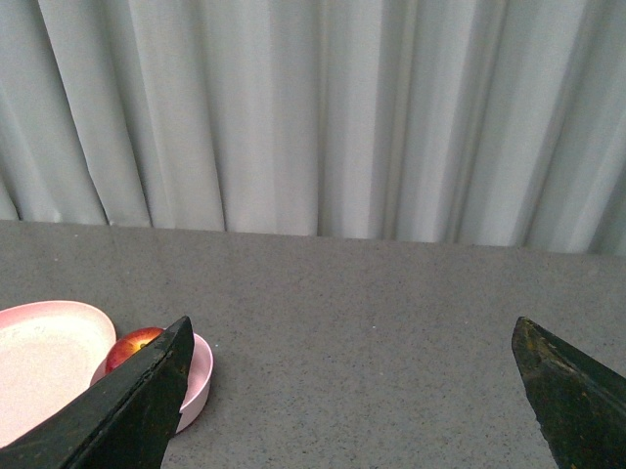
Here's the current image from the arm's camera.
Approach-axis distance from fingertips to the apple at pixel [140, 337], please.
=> 21.6 centimetres more.
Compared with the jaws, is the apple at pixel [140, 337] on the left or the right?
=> Left, that's it.
